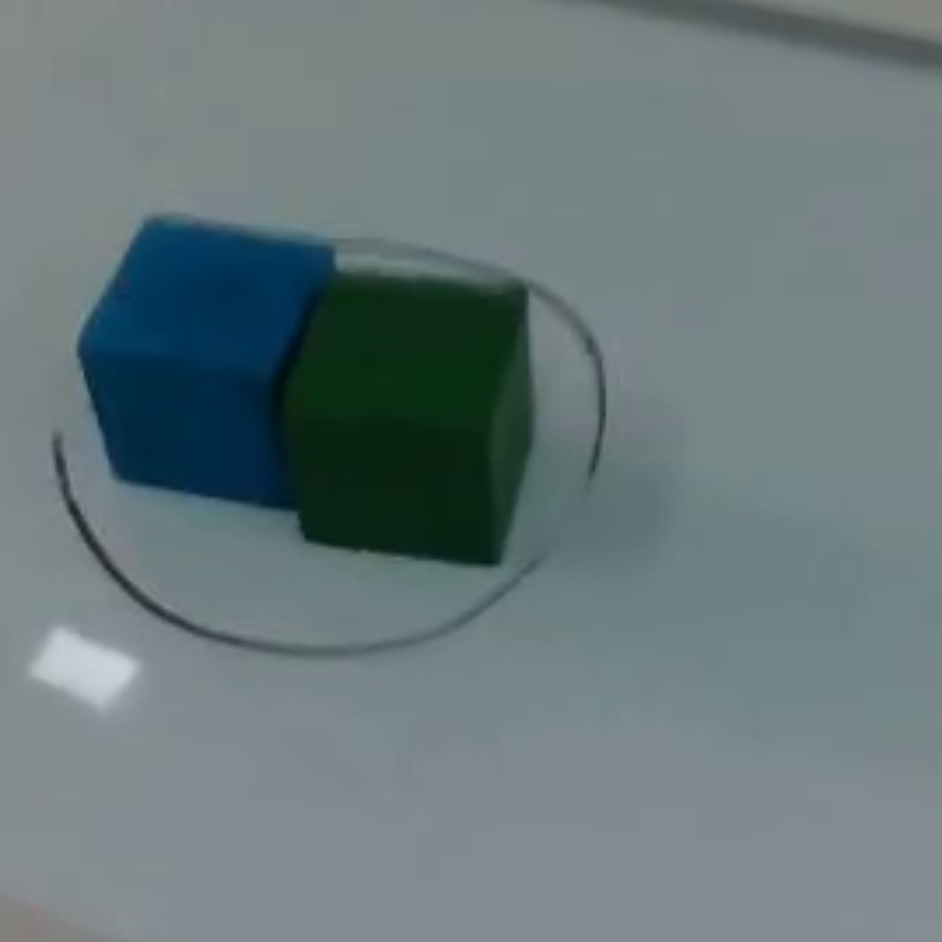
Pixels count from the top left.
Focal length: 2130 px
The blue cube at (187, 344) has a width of 5 centimeters.
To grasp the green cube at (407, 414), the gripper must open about 6 centimeters.
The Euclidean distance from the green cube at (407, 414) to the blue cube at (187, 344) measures 6 centimeters.
